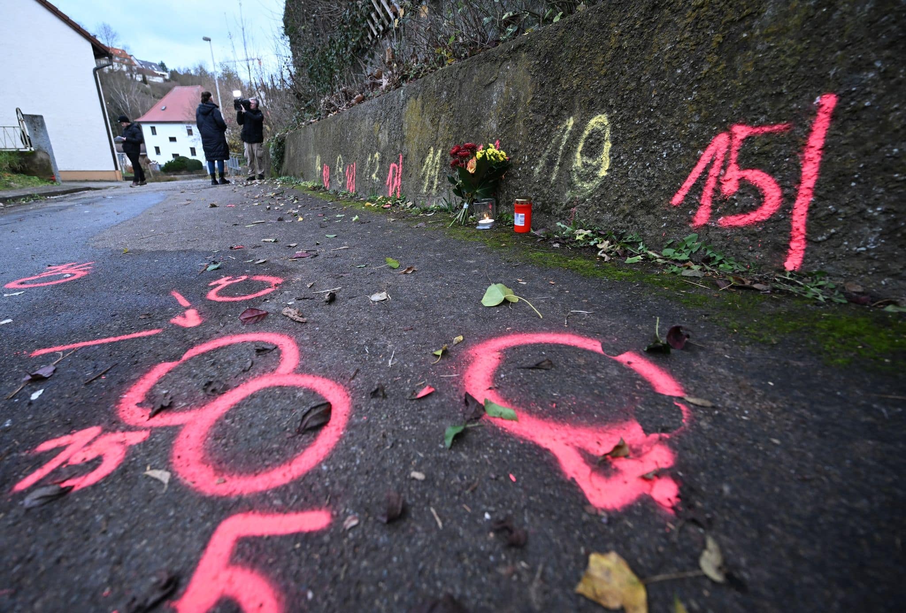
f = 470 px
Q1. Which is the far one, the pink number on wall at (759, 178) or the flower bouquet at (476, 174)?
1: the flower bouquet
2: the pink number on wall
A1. 1

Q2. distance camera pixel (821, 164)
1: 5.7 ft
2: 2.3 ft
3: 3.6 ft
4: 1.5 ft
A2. 3

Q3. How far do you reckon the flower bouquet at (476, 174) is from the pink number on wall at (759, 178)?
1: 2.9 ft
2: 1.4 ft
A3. 1

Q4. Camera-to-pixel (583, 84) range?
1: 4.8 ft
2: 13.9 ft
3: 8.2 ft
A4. 1

